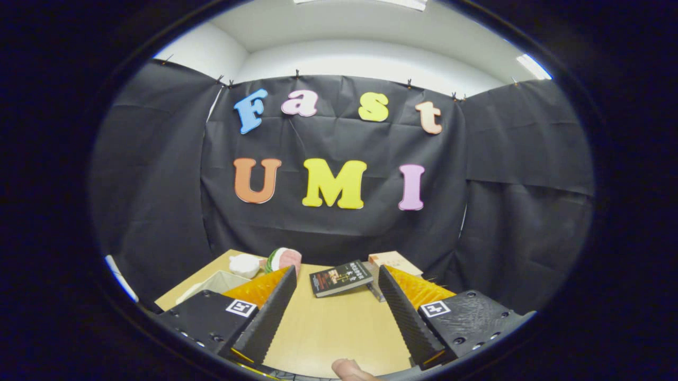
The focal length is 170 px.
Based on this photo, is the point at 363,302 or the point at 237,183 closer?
the point at 363,302

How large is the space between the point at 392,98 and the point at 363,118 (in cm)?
30.4

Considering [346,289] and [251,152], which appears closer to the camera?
[346,289]

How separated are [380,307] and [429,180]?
856 mm

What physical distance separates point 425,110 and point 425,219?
2.834 ft

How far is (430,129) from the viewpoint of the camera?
974 mm

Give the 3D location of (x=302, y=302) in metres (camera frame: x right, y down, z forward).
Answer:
(-0.169, 0.505, 0.535)

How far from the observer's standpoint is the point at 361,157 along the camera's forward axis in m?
0.978

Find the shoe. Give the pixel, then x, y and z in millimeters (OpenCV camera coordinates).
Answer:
(283, 260), at (-272, 349, 681)

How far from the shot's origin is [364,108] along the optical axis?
3.209 feet

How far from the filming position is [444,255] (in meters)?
0.998

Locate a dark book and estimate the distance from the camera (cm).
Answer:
[340, 278], 64.3 cm

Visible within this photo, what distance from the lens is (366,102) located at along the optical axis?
977mm

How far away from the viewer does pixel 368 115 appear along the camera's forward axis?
980mm

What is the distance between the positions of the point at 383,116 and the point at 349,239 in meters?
0.918

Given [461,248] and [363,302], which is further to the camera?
[461,248]

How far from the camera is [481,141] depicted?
83.9cm

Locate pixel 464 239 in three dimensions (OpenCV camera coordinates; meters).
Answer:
(0.856, 0.382, 0.947)

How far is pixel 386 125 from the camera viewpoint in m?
0.978
